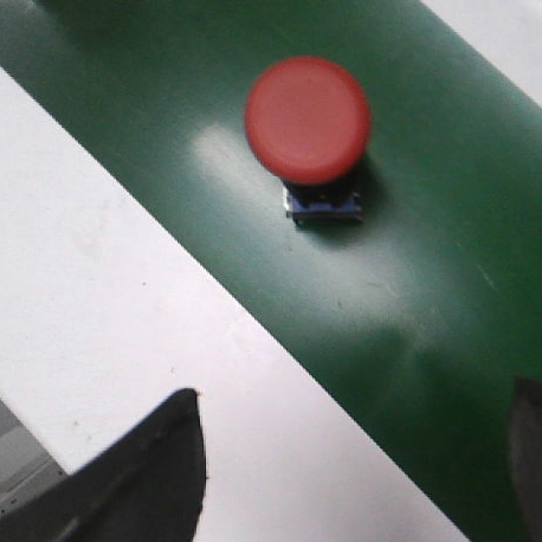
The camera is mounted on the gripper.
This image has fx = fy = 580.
<question>Judging by the image, how wide do you think the red button is, in m?</question>
<answer>0.038 metres</answer>
